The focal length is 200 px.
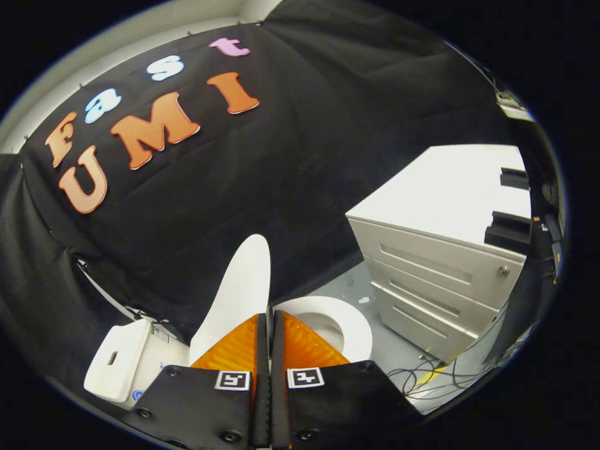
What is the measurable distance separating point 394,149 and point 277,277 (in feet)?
3.705

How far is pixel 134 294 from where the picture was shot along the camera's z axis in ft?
2.963

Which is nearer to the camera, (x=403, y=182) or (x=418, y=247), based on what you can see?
(x=418, y=247)

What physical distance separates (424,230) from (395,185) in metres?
0.240

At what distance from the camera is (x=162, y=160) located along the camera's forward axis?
0.759m

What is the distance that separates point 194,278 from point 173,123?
0.957 m

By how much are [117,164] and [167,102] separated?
0.428 m

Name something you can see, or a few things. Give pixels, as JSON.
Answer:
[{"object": "toilet seat", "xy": [357, 322]}, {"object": "raised toilet lid", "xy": [238, 294]}, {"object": "drawer cabinet", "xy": [438, 275]}]

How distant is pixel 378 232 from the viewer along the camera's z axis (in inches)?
16.80

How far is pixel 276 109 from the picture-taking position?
0.913 meters

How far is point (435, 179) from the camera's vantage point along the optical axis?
43.2 centimetres

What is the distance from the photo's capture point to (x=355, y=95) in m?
0.925

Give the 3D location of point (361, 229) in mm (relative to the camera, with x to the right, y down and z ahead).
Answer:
(148, 10, 476)

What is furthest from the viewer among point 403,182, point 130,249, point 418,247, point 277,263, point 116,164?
point 277,263

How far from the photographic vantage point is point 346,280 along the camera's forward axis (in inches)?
49.75

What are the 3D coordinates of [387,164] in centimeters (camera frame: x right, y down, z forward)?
(55.1, -43.1, 114.2)

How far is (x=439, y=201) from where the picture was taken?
35.9 cm

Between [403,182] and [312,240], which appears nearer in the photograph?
[403,182]
